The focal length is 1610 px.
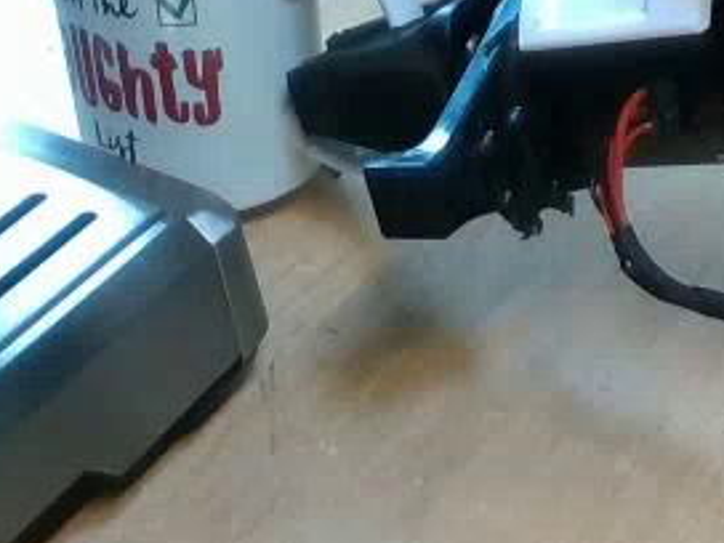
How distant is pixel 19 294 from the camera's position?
0.380m

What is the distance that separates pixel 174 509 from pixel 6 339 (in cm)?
6.8

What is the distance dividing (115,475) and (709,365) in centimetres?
17.8

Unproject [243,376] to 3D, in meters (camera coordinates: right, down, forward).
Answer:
(-0.033, 0.029, 0.450)

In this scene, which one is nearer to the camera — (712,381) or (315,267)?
(712,381)

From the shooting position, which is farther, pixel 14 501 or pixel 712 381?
pixel 712 381

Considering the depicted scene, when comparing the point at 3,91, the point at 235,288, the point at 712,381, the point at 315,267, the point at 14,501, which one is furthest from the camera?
the point at 3,91

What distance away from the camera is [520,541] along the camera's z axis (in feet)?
1.323

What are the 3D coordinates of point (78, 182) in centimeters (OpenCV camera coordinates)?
(-7.4, -2.3, 42.1)

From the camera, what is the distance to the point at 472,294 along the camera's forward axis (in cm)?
48.8

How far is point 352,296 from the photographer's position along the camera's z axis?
48.4 cm

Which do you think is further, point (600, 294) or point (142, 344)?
point (600, 294)

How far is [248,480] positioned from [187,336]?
0.137 ft

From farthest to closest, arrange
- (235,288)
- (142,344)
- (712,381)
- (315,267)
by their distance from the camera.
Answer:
1. (315,267)
2. (712,381)
3. (235,288)
4. (142,344)

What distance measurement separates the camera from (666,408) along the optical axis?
0.449 m

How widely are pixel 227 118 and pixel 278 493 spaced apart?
4.93 inches

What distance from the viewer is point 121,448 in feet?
1.288

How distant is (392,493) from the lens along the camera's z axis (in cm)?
41.4

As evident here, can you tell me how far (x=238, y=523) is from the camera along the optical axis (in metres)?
0.403

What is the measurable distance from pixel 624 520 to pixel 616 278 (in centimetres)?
10.7

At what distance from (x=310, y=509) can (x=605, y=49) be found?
135 mm

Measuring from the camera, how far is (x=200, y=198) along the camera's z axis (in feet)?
1.386

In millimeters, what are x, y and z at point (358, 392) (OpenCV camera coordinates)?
(-1, 34, 447)
